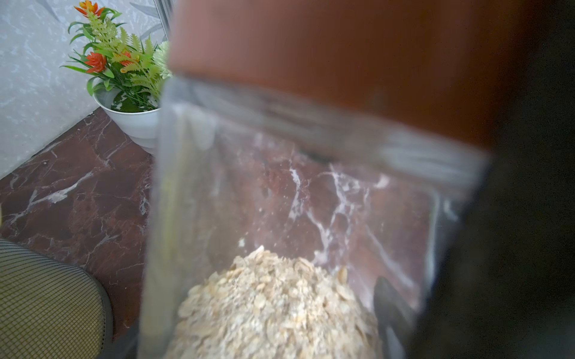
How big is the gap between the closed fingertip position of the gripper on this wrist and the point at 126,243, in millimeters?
307

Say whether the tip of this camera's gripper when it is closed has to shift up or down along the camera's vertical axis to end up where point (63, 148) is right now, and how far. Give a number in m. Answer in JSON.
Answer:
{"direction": "up", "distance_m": 0.102}

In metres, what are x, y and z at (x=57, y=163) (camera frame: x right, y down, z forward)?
(-0.399, -0.024, 0.350)

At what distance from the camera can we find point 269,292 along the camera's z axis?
0.070m

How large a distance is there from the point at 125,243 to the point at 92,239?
0.154ft

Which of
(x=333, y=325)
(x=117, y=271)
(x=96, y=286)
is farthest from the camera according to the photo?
(x=117, y=271)

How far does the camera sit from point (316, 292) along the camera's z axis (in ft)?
0.283

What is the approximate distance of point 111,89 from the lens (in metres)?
0.267

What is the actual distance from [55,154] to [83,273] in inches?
9.55

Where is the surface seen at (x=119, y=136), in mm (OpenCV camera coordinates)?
(-327, -78, 396)

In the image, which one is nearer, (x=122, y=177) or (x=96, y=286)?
(x=96, y=286)

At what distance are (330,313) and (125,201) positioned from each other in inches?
14.59

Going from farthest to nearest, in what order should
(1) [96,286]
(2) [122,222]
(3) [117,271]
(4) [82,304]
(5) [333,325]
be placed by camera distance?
(2) [122,222] → (3) [117,271] → (1) [96,286] → (4) [82,304] → (5) [333,325]

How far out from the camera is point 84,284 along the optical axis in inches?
9.10

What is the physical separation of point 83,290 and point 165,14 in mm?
621

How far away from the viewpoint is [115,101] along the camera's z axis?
1.020ft

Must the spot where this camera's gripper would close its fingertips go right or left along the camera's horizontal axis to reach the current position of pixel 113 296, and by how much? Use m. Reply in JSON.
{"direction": "left", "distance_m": 0.221}

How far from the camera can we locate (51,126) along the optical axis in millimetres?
390

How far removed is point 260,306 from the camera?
0.216 feet

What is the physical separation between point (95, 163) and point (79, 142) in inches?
2.62

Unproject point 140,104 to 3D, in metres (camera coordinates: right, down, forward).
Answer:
(-0.228, -0.109, 0.314)

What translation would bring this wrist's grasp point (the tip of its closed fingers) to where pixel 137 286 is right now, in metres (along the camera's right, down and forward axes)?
(-0.198, 0.083, 0.171)

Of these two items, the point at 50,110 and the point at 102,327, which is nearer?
the point at 102,327

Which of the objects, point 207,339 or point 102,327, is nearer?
point 207,339

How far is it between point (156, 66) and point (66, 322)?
27.9 centimetres

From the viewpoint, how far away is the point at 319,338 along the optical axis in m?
0.064

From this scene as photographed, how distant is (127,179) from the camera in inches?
13.69
